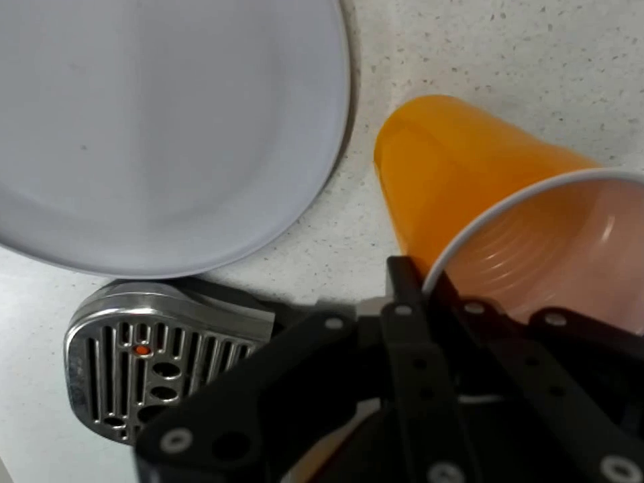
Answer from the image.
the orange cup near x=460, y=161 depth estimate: 16.0 centimeters
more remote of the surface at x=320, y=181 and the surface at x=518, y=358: the surface at x=320, y=181
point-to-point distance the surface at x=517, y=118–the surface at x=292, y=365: 21.3 centimeters
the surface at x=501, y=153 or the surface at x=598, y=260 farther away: the surface at x=598, y=260
